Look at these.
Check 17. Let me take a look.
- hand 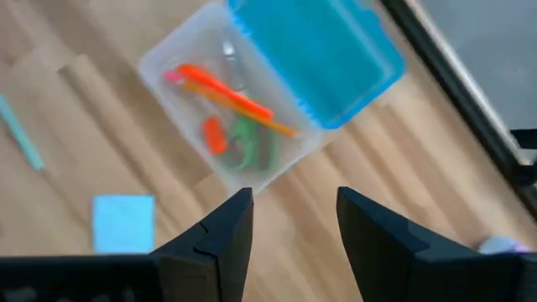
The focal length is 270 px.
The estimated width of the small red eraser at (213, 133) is 3 cm.
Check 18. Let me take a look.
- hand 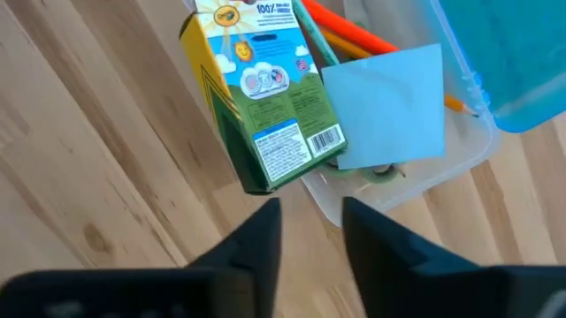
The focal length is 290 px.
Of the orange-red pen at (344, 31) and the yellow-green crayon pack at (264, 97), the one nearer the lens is the yellow-green crayon pack.
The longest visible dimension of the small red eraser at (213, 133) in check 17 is 5 cm.
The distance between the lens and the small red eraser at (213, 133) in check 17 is 36 cm.
